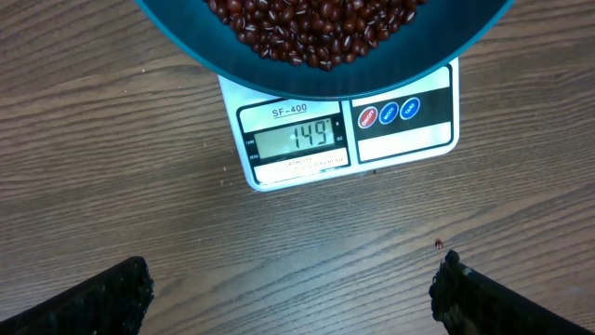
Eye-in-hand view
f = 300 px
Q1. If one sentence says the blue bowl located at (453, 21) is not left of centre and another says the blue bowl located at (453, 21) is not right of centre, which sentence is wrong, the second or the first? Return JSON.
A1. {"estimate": "the second"}

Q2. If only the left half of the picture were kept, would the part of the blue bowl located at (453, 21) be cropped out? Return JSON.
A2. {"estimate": "yes"}

